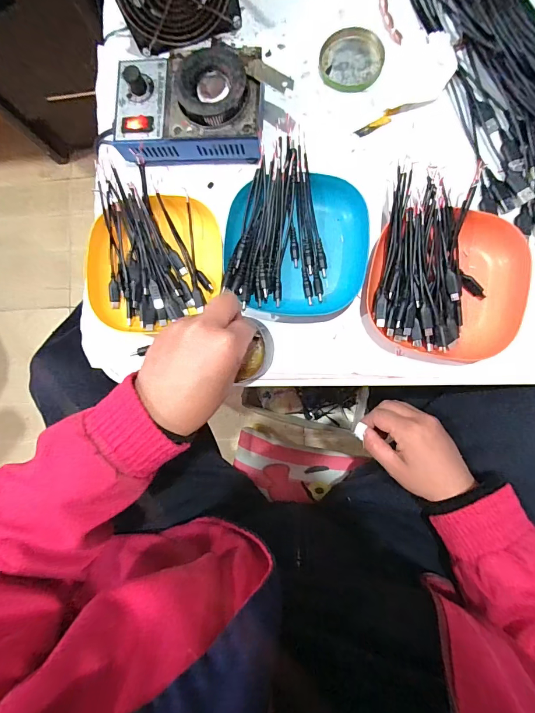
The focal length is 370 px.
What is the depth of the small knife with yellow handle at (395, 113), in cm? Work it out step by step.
Opposite edges: (357, 136), (432, 99)
Actual size ≈ 8.8 cm
Apparent size = √((432 − 357)² + (136 − 99)²) = 84 px
Depth = focal length × actual size ÷ apparent size = 370 × 8.8 ÷ 84 = 38.8 cm
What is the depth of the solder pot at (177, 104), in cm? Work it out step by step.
Opposite edges: (115, 102), (263, 102)
Actual size ≈ 15.2 cm
Apparent size = 263 − 115 = 148 px
Depth = focal length × actual size ÷ apparent size = 370 × 15.2 ÷ 148 = 38.0 cm
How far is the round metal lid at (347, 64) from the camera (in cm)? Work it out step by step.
Opposite edges: (318, 60), (384, 60)
Actual size ≈ 7.1 cm
Apparent size = 384 − 318 = 66 px
Depth = focal length × actual size ÷ apparent size = 370 × 7.1 ÷ 66 = 39.8 cm
